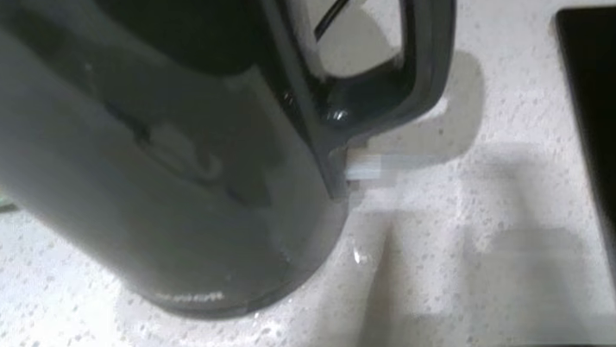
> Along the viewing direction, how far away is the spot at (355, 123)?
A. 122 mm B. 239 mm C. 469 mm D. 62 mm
B
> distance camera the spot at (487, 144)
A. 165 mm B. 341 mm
B
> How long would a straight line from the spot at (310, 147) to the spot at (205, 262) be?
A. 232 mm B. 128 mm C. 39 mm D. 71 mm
D
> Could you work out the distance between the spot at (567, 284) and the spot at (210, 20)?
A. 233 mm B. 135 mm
A
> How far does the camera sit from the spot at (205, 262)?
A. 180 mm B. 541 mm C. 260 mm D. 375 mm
C
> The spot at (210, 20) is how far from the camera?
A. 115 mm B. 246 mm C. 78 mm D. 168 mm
D
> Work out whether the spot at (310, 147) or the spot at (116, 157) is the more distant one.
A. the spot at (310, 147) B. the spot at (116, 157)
A
